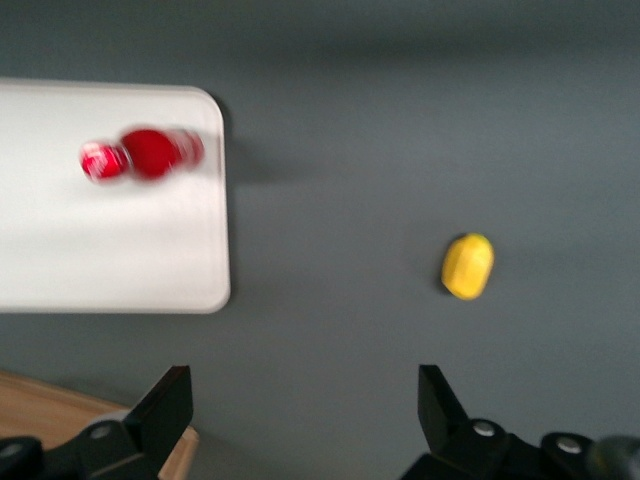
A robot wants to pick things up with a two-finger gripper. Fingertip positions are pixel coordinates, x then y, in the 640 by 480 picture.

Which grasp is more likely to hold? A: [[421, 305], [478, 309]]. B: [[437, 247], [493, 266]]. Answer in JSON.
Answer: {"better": "B", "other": "misses"}

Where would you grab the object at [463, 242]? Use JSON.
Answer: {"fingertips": [[431, 261], [494, 263]]}

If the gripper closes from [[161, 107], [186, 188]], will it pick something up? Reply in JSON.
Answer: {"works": false, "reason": "misses"}

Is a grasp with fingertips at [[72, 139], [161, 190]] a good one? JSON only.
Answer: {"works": true}

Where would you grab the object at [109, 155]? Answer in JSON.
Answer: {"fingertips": [[125, 127], [140, 188]]}

